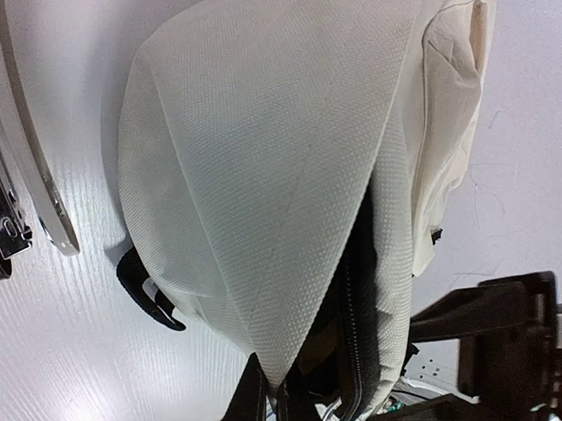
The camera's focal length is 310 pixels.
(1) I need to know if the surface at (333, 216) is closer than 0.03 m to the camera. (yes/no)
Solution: No.
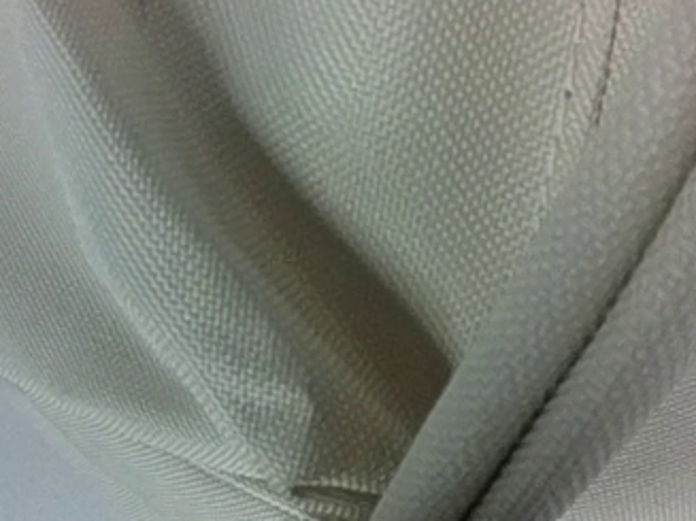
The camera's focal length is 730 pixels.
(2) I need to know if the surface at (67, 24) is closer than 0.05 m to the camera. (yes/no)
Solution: No.
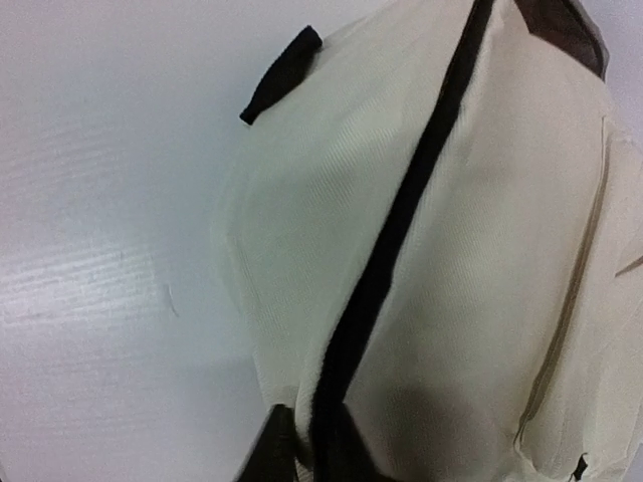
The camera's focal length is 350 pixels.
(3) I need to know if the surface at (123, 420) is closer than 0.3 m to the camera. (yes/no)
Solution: Yes.
